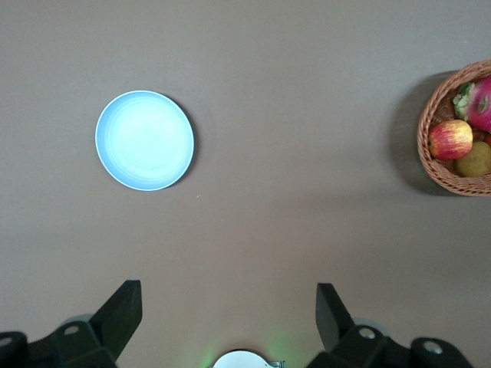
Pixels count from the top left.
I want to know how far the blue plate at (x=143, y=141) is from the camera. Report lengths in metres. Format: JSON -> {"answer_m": 0.609}
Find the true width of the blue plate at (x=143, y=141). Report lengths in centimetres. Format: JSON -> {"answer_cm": 20.1}
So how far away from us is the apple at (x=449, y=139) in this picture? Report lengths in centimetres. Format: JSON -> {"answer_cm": 51.7}
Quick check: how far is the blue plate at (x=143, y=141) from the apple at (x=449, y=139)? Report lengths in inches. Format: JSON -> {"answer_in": 22.7}
